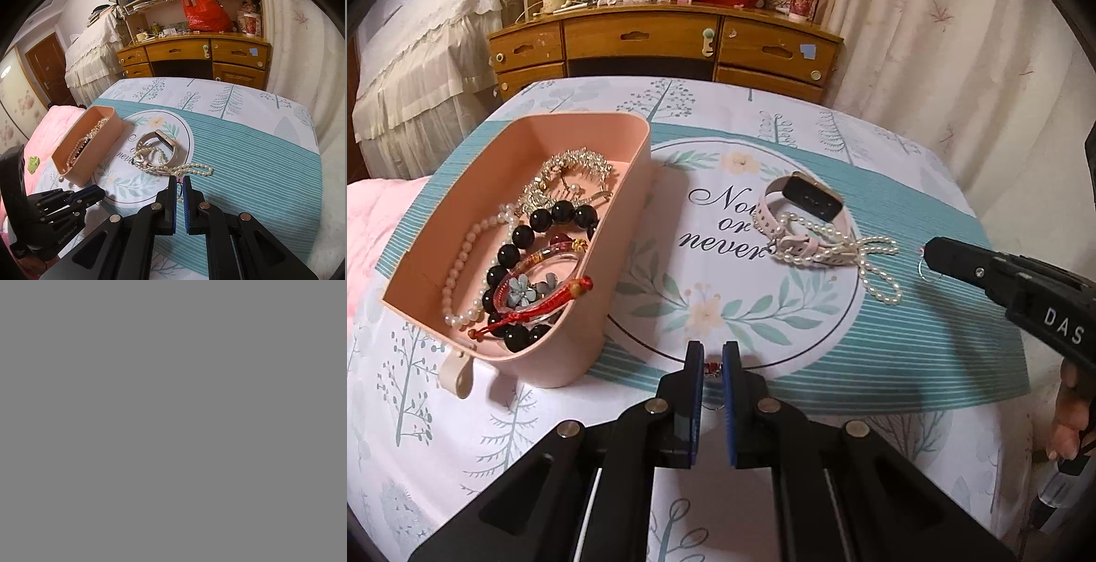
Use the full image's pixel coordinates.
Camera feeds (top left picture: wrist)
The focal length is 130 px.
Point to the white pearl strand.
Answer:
(194,167)

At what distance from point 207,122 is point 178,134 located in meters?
0.056

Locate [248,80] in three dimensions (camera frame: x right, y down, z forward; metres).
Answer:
(0.440, -0.423, 0.666)

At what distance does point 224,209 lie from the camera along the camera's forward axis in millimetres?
144

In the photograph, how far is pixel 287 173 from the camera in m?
0.145

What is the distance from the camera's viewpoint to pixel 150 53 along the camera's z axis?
2.647 ft

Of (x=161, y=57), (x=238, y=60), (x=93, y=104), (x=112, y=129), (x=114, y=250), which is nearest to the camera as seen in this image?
(x=114, y=250)

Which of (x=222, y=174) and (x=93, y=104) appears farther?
(x=93, y=104)

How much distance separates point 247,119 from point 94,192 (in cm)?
28.2

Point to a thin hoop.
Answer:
(179, 192)

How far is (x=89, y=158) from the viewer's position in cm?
20.3

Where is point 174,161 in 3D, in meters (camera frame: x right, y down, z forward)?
(-0.005, 0.020, 0.194)

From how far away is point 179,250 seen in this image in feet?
0.406

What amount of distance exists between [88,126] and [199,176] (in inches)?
11.96

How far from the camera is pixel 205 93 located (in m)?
0.285

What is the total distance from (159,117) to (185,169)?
0.129 m

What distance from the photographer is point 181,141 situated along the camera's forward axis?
0.712 ft

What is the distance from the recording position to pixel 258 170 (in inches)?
6.38

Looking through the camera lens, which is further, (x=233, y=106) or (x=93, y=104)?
(x=93, y=104)
